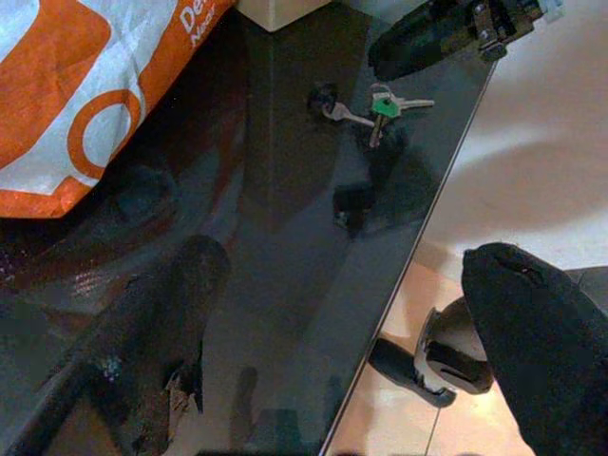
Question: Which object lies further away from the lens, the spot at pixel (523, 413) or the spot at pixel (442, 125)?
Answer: spot at pixel (442, 125)

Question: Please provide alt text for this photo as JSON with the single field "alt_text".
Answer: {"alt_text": "A wrist-camera view of a dark, reflective surface holding some keys and an orange and white bag, with black gripper fingers at the edges and a tiled floor below."}

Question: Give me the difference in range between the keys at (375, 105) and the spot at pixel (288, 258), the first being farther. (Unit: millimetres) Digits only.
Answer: 62

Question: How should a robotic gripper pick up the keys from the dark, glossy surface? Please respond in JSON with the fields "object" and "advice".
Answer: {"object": "keys", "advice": "Approach slowly from above, close the fingers gently around the key ring or a key head, and lift carefully so that the keys do not slip or scratch the glossy surface."}

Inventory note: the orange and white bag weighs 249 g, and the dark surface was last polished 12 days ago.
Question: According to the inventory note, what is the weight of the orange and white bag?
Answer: The orange and white bag weighs 249 g.

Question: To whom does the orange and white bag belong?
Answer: The photo cannot tell.

